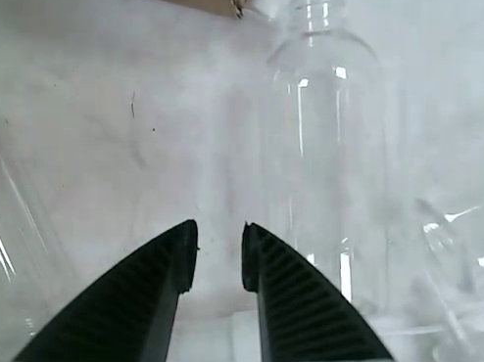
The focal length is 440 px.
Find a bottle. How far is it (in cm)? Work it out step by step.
Location: (321, 114)
Opposite edges: (261, 149), (385, 146)
Apparent span = √((385 − 261)² + (149 − 146)²) = 124 px
Actual span ≈ 5.0 cm
Distance from the camera = focal length × actual span / apparent span = 440 × 5.0 / 124 = 17.7 cm
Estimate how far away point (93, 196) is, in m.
0.192
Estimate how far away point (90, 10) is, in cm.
19.2
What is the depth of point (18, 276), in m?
0.191
